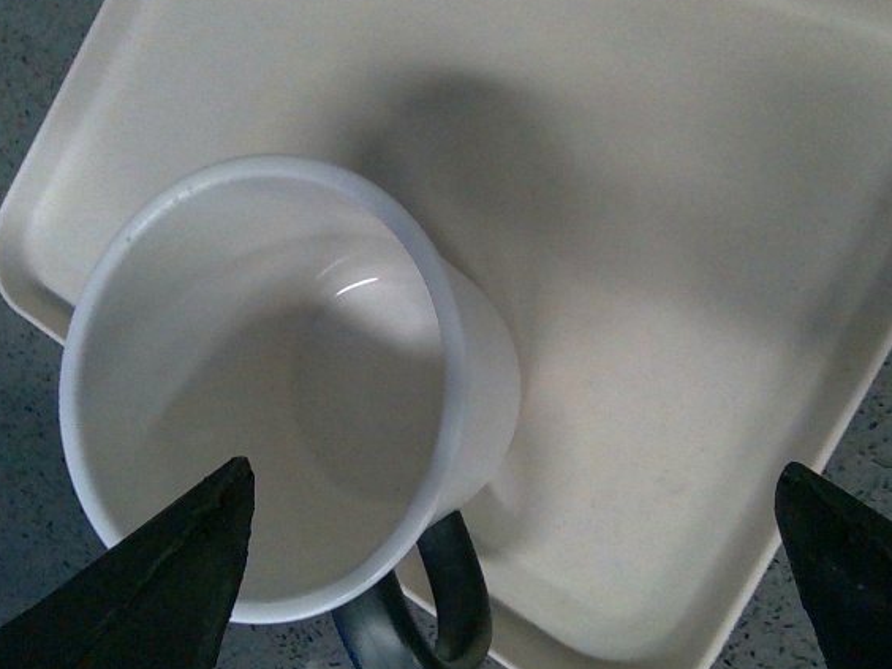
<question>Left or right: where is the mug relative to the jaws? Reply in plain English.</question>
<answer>I'm going with left.</answer>
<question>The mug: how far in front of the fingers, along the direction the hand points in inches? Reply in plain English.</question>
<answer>The mug is 3.9 inches ahead.</answer>
